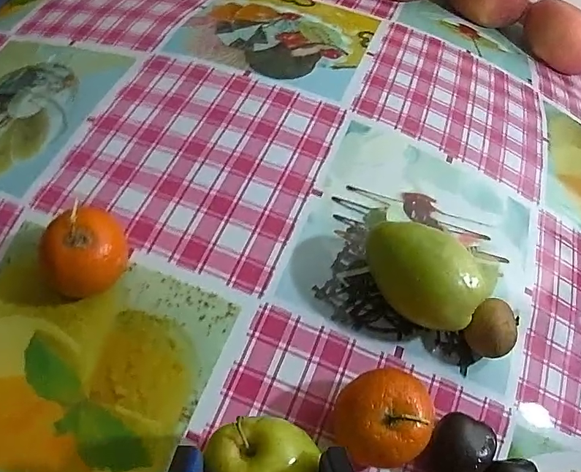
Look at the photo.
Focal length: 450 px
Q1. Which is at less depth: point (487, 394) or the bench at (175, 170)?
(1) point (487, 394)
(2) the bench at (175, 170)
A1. 1

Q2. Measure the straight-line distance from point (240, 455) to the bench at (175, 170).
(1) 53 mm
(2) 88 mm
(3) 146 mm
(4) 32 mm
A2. 3

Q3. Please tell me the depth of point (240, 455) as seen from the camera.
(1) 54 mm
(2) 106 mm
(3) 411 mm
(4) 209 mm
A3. 2

